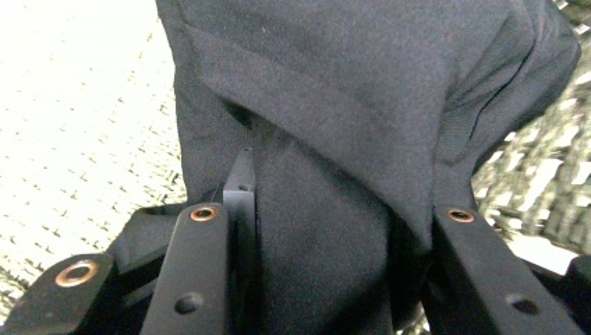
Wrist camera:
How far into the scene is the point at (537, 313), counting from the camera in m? About 0.049 metres.
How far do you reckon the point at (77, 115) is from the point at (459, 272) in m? About 0.206 metres.
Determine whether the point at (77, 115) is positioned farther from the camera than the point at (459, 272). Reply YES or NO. YES.
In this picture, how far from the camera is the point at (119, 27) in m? About 0.171 metres.
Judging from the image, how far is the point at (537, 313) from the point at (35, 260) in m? About 0.245 metres.
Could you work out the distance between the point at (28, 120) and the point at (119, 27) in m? About 0.078 metres.
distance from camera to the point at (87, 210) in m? About 0.182 metres.
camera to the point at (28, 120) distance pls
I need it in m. About 0.178 metres.
